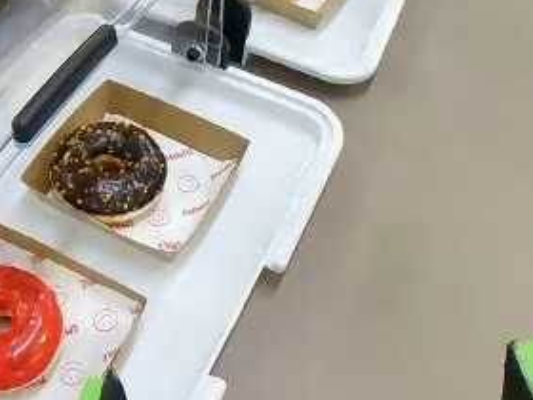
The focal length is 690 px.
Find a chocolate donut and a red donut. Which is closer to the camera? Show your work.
Chocolate donut: pixel (109, 166), depth ≈ 53.6 cm
Red donut: pixel (8, 360), depth ≈ 42.1 cm
Compare the depths: 42.1 < 53.6
Closer: red donut
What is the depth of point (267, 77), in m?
0.669
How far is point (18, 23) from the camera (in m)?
0.416
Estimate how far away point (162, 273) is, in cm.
51.3
